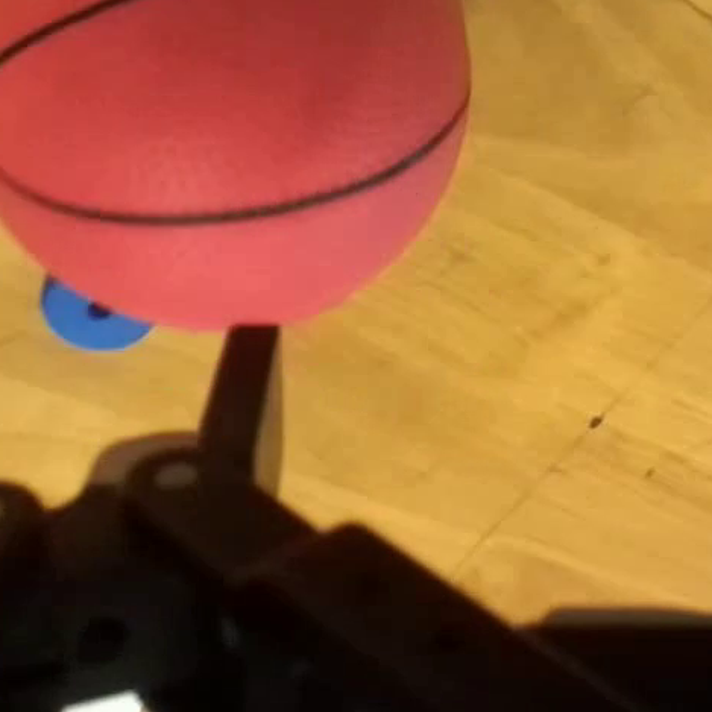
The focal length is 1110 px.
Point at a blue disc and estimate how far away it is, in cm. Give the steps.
Location: (100, 339)
Endpoints: (39, 300), (131, 344)
Span in pixels = sqrt((131 - 39)^2 + (344 - 300)^2) = 102 px
Actual span: about 3.4 cm
Distance = focal length * actual span / span in pixels = 1110 * 3.4 / 102 = 37.0 cm
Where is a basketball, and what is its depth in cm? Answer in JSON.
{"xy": [216, 43], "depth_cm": 20.7}
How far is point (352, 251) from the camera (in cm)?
23.0
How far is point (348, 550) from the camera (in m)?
0.095
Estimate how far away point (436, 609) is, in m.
0.088
